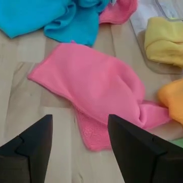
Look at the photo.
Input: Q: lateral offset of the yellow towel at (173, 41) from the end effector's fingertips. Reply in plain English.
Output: The off-center distance of the yellow towel at (173, 41) from the gripper centerline is 18.2 centimeters right.
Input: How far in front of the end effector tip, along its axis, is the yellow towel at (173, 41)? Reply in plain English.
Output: Along where the gripper points, the separation between its tips and the yellow towel at (173, 41) is 22.0 centimeters.
